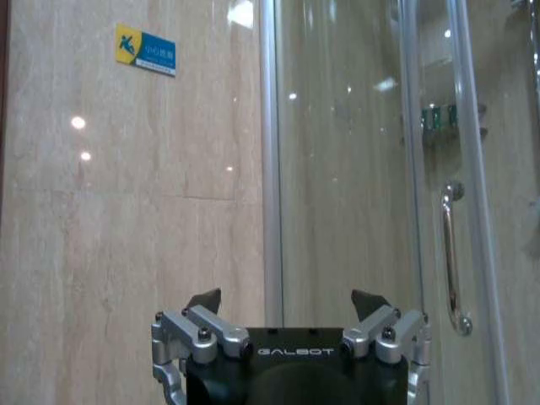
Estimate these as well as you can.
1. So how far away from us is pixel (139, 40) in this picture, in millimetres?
572 mm
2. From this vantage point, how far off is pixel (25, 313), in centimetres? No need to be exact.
44 cm
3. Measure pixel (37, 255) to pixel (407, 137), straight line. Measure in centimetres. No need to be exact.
61 cm
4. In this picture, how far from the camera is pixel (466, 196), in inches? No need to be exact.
14 in
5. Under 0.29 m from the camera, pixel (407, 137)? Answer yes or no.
No
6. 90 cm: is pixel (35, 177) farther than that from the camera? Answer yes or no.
No
